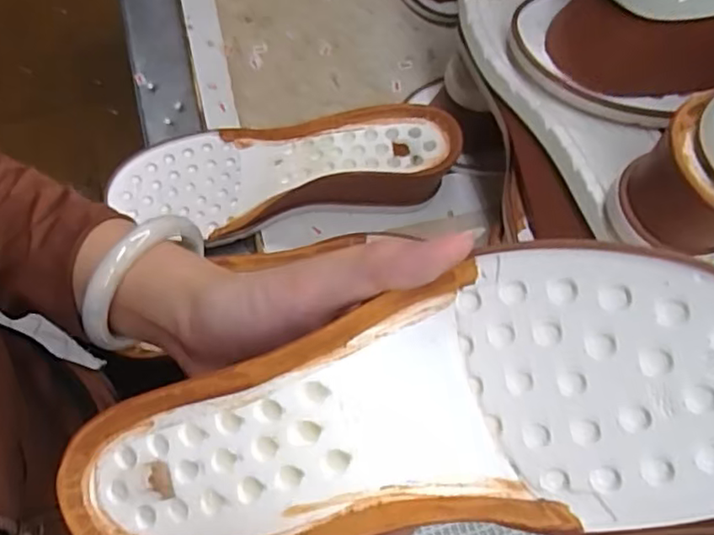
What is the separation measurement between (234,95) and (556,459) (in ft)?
1.189

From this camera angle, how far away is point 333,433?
0.217 metres

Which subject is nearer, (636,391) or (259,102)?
(636,391)

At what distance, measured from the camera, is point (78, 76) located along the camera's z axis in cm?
187.8

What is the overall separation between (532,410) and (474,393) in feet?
0.060

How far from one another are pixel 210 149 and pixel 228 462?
277 mm

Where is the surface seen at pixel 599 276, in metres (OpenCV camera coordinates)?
(0.071, 0.002, 0.201)

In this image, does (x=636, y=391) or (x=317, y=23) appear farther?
(x=317, y=23)

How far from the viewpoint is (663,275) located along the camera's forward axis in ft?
0.634

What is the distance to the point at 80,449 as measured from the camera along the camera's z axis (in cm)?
22.6

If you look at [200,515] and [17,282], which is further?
[17,282]

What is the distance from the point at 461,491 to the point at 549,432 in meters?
0.034

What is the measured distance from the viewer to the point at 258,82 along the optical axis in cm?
47.5

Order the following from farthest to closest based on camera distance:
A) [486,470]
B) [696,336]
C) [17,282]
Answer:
[17,282], [486,470], [696,336]

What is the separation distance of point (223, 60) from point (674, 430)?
40.4 cm

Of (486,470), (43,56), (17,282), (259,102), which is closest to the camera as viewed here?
(486,470)

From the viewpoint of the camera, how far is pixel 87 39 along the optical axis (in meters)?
1.801

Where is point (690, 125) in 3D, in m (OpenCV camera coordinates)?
(0.125, -0.055, 0.256)

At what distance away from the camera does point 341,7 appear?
0.498 m

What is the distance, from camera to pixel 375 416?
0.718 ft

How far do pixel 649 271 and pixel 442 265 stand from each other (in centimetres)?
5.8

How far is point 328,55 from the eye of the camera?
19.21 inches

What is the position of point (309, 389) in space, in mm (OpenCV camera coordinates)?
(-18, 42, 218)
